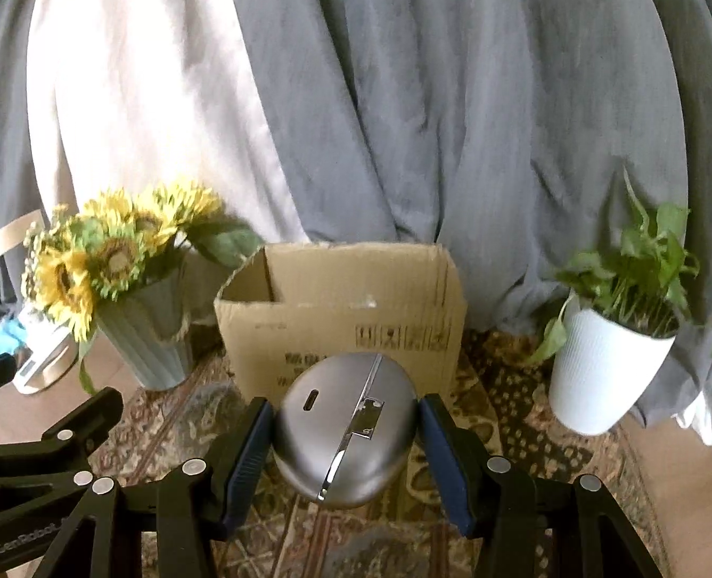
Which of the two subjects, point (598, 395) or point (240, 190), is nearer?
point (598, 395)

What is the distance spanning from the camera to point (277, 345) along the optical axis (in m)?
0.29

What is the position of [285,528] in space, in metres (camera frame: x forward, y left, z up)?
(0.222, 0.060, -0.205)

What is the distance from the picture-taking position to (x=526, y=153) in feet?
0.94

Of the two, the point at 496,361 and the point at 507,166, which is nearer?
the point at 507,166

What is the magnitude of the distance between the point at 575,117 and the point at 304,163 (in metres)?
0.33

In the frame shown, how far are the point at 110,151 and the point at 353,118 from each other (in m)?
0.36

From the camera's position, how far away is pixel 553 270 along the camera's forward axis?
1.386ft

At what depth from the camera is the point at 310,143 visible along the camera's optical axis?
339mm

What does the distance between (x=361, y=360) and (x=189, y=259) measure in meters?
0.41

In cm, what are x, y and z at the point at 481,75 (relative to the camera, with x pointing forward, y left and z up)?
(24.6, -11.9, 20.4)

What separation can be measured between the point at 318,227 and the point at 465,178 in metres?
0.24

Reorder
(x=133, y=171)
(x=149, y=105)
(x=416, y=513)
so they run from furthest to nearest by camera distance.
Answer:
(x=133, y=171) > (x=149, y=105) > (x=416, y=513)

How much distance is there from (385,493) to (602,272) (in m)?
0.27

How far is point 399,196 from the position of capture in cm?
37.2

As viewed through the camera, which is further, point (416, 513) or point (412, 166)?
point (412, 166)

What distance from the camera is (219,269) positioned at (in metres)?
0.46

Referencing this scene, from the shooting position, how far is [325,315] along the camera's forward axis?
27.2 cm

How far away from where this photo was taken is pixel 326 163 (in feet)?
1.14

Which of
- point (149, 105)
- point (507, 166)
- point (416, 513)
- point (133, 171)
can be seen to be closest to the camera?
point (416, 513)

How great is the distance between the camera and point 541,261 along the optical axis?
0.43 meters

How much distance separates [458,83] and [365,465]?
1.311 ft

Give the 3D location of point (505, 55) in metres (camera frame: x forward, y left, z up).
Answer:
(0.227, -0.141, 0.224)
